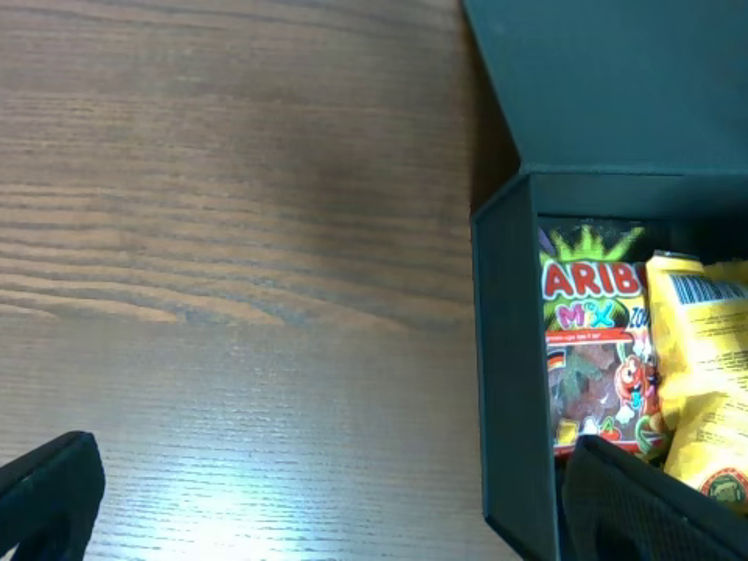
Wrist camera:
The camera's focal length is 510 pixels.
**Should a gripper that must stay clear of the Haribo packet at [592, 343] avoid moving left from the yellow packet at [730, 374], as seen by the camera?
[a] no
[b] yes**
[b] yes

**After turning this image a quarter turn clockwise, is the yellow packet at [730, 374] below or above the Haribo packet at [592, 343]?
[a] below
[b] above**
[a] below

